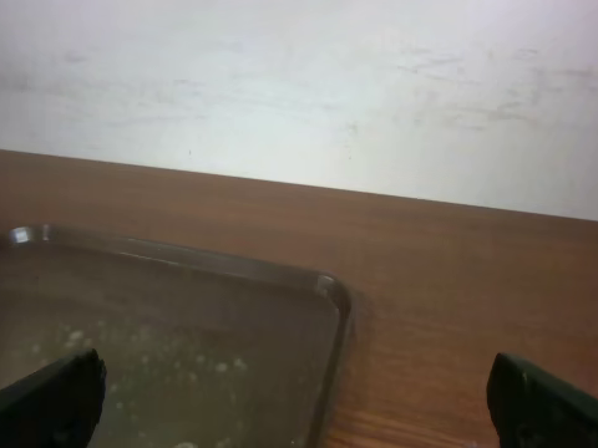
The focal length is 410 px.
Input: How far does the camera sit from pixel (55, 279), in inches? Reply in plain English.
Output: The estimated depth of pixel (55, 279) from the camera is 16.0 in.
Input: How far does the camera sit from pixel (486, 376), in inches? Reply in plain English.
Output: The estimated depth of pixel (486, 376) from the camera is 12.5 in.
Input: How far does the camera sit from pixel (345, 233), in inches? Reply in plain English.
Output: The estimated depth of pixel (345, 233) from the camera is 20.2 in.
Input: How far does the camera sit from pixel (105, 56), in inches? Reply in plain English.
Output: The estimated depth of pixel (105, 56) from the camera is 24.9 in.
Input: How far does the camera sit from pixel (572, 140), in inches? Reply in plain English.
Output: The estimated depth of pixel (572, 140) from the camera is 20.9 in.
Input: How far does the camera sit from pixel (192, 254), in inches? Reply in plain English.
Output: The estimated depth of pixel (192, 254) from the camera is 17.2 in.
